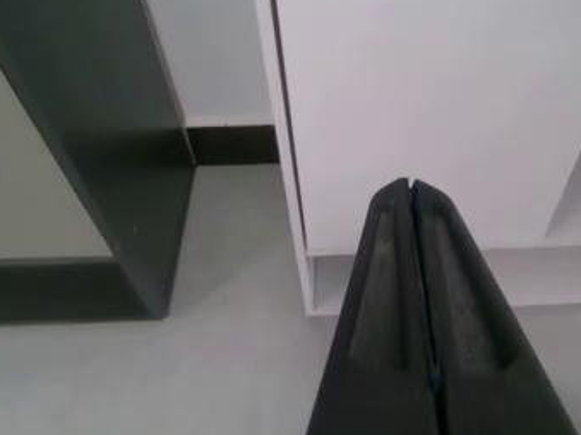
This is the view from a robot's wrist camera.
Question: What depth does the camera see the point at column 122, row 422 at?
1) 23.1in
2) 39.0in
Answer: 1

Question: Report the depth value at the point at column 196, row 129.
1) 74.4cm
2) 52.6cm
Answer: 1

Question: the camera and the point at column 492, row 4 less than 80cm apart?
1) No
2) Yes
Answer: 2

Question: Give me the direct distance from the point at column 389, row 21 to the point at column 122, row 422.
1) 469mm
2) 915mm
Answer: 1

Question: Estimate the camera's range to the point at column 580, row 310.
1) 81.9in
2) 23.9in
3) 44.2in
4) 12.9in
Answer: 2

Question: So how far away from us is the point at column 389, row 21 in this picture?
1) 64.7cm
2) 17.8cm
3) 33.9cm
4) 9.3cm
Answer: 3

